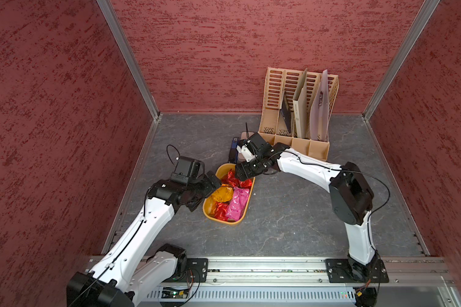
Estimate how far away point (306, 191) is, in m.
0.948
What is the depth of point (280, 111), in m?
1.051
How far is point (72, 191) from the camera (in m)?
0.690
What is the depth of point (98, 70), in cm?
80.7
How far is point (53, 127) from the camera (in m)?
0.626
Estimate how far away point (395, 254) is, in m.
0.799
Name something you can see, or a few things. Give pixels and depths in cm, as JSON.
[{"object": "white vented cable channel", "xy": [185, 295], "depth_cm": 72.2}, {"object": "black folder in organizer", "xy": [287, 113], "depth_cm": 103.9}, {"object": "lilac clipboard in organizer", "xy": [319, 113], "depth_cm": 119.2}, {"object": "aluminium base rail", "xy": [241, 272], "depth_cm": 76.8}, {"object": "beige folder in organizer", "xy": [299, 100], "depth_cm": 86.6}]
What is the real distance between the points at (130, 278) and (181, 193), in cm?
19.0
